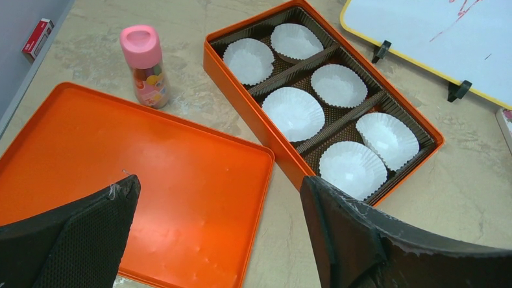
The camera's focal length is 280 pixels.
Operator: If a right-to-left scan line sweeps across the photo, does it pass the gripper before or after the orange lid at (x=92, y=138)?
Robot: before
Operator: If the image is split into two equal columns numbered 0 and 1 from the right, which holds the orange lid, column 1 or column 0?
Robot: column 1
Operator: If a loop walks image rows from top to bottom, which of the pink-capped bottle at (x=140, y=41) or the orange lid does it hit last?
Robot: the orange lid
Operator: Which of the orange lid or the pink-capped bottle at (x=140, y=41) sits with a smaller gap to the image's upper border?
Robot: the pink-capped bottle
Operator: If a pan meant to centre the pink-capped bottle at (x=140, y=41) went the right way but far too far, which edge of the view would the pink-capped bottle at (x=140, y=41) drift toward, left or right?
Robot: right
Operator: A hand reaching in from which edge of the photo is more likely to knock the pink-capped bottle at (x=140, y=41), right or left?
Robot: left
